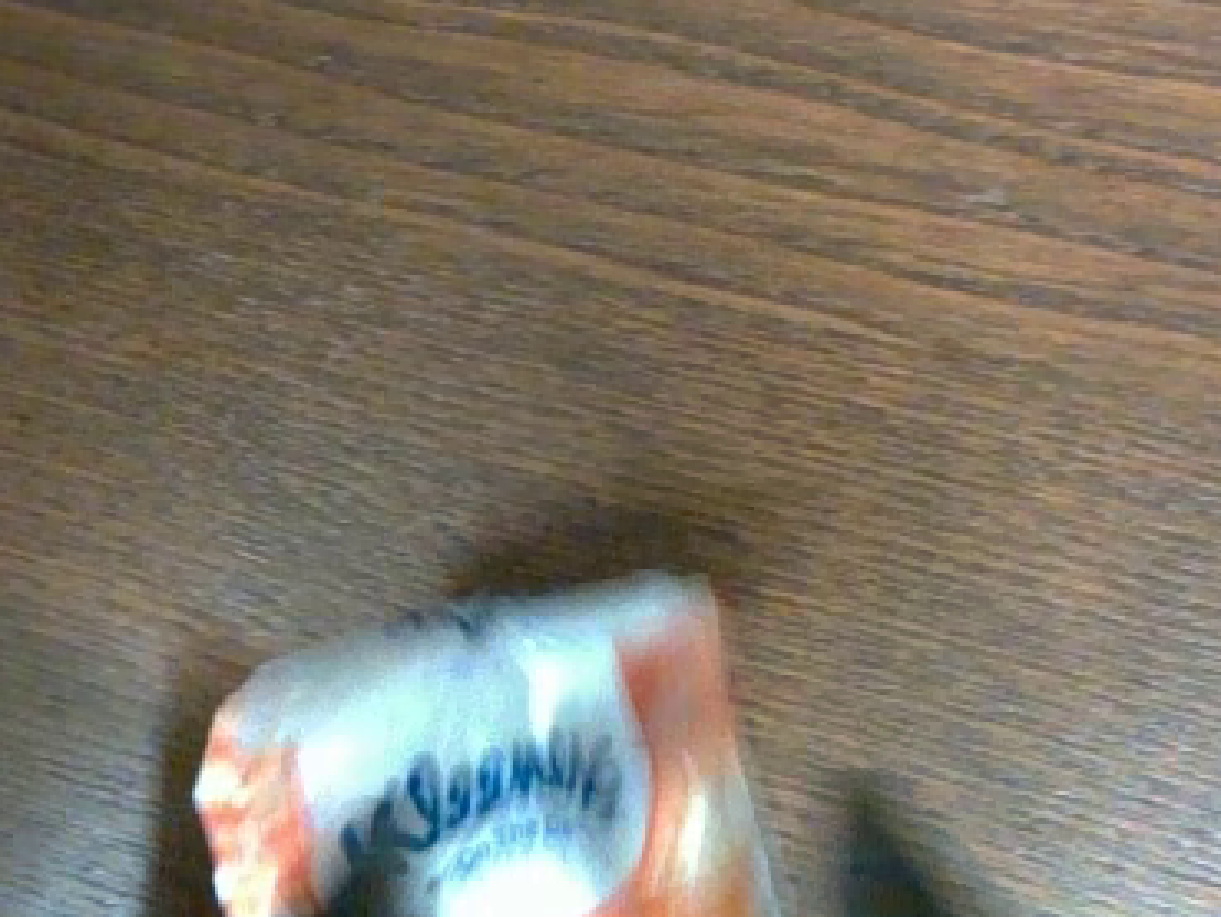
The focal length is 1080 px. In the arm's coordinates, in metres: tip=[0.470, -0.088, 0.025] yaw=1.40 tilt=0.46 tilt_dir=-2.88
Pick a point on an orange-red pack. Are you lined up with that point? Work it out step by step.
Orange-red pack: at (488, 749)
Going straight down, the gripper lands at: (587, 852)
Offset right in the image ≈ -0.010 m
Offset up in the image ≈ 0.008 m
Image right, in the arm's axes = (cos(yaw), sin(yaw)) = (cos(1.40), sin(1.40)) = (0.170, 0.985)
Image up, in the arm's axes = (-sin(yaw), cos(yaw)) = (-0.985, 0.170)
Move = offset right · image right + offset up · image up = -0.010 · (0.170, 0.985) + 0.008 · (-0.985, 0.170) = (-0.010, -0.008) m
Goal = tip + move = (0.470, -0.088) + (-0.010, -0.008) = (0.460, -0.096) m
Length of the move = √((-0.010)² + (-0.008)²) = 0.013 m
Lined up (within 0.02 m)? 0.013 < 0.02, so yes
